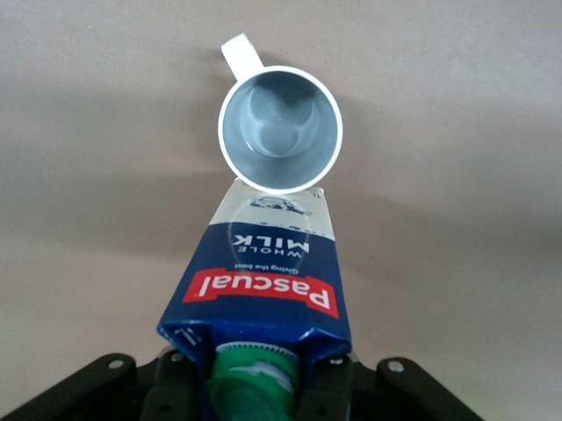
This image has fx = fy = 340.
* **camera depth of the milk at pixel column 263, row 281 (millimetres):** 129
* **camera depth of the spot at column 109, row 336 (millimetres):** 404
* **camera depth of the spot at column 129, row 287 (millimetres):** 379
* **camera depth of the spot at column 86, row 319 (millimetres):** 395
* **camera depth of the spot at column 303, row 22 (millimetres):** 283
